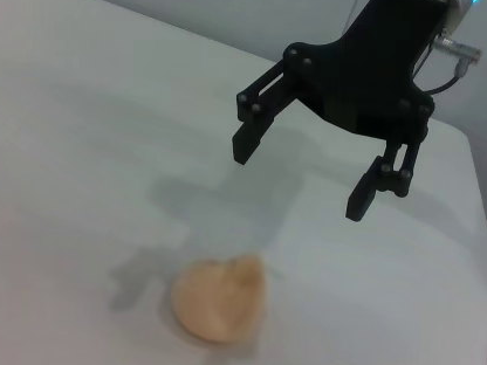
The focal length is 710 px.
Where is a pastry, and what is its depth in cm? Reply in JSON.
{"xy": [217, 297], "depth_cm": 47.0}
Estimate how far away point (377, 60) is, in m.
0.403
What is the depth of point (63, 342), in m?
0.420
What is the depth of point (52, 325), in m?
0.433
